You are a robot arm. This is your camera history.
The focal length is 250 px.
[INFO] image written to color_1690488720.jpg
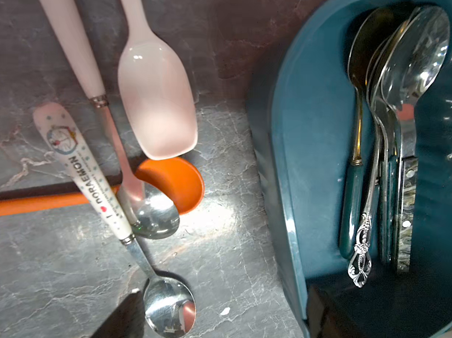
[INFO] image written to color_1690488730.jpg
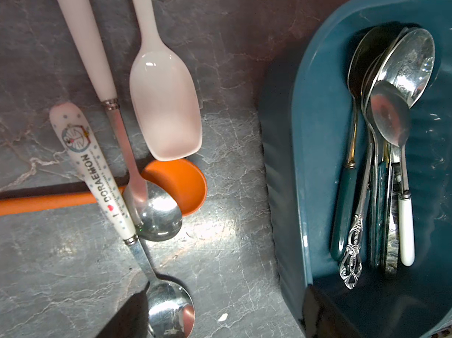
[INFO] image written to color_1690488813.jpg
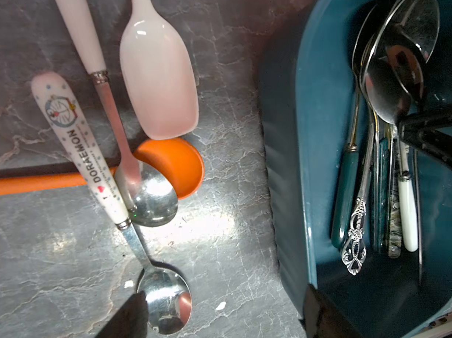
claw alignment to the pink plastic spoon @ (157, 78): left by 38 millimetres / up by 66 millimetres
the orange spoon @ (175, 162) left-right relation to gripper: left
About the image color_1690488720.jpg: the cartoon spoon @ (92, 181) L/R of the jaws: left
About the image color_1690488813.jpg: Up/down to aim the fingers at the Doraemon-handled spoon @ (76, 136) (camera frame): up
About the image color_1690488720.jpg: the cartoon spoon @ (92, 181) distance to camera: 132 millimetres
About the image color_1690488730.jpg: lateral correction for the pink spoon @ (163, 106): left
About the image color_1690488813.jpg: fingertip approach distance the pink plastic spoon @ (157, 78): 80 millimetres
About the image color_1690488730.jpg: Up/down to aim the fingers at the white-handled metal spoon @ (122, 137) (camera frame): up
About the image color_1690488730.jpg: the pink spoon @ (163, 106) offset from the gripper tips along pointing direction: 84 millimetres
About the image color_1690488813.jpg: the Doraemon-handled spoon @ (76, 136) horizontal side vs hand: left
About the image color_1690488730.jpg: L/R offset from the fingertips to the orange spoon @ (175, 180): left by 33 millimetres
